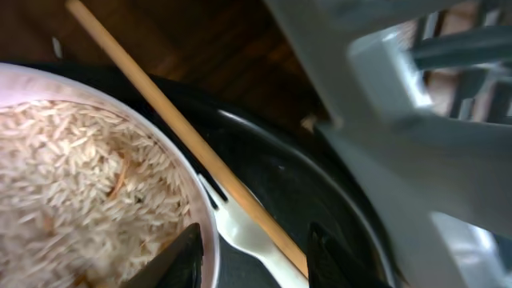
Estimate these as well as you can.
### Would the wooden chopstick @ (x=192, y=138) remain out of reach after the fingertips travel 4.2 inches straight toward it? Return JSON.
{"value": false}

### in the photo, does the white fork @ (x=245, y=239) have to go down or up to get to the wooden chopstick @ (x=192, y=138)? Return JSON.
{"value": "up"}

